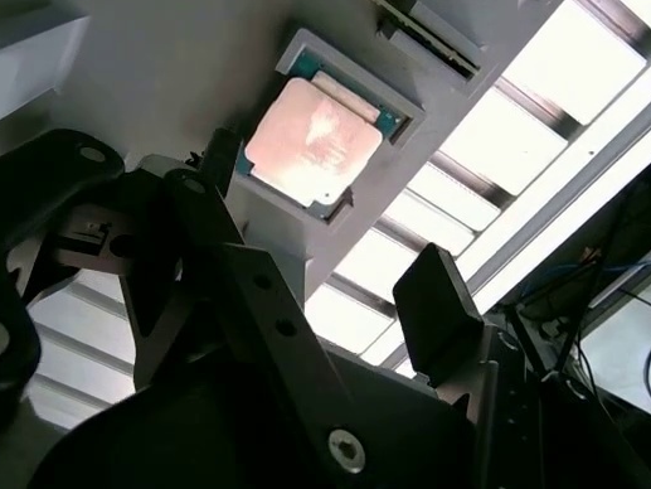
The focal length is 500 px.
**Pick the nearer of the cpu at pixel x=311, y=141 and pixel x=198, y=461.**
pixel x=198, y=461

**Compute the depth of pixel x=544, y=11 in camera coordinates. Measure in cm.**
18.2 cm

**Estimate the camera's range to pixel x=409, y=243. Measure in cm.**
24.6 cm

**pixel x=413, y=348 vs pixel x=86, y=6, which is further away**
pixel x=86, y=6

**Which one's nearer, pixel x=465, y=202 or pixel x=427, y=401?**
pixel x=427, y=401

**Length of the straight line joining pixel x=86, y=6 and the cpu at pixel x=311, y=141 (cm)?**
9.6 cm

